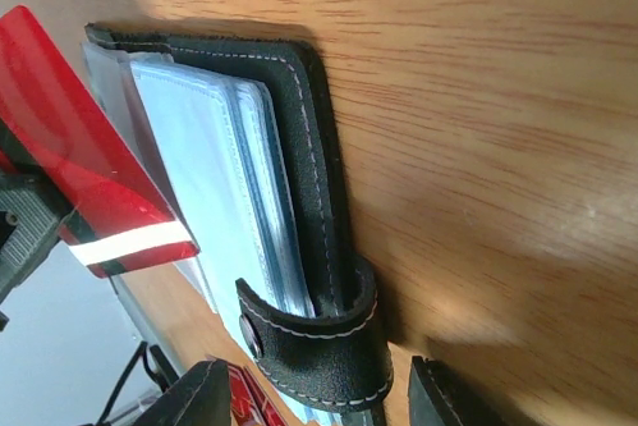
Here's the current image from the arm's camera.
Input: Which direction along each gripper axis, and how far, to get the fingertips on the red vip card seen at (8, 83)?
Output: left 0.091 m, up 0.042 m, forward 0.074 m
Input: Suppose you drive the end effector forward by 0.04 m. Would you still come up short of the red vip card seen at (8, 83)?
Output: yes
